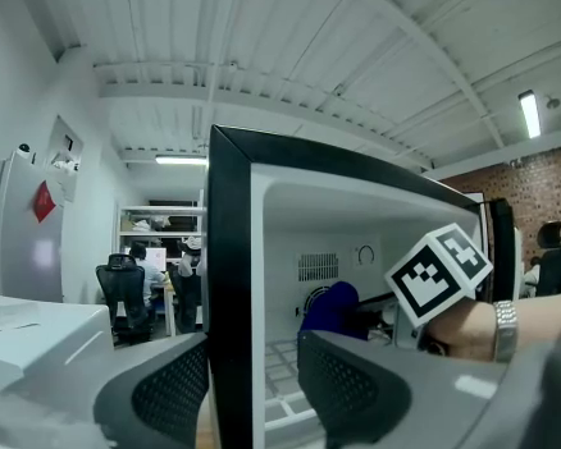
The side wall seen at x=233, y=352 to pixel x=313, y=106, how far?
~2.75 m
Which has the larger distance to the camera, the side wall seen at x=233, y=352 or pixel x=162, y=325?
Pixel x=162, y=325
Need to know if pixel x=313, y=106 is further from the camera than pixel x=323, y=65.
Yes
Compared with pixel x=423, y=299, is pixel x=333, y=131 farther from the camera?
Yes
